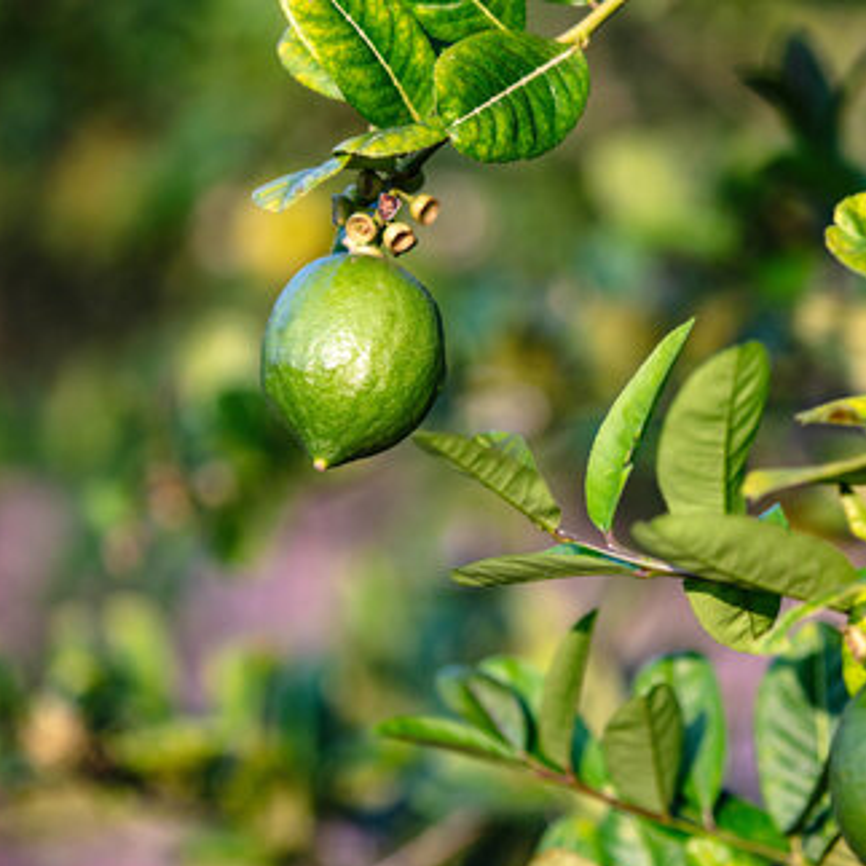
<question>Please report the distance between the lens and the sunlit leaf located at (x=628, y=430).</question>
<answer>516 millimeters.</answer>
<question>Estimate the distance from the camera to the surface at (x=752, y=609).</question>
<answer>519 millimeters.</answer>
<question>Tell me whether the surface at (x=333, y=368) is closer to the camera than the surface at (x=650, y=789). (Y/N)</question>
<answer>Y.</answer>
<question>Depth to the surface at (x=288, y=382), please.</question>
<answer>528 millimeters.</answer>
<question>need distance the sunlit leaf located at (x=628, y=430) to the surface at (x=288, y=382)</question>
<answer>92 millimeters.</answer>
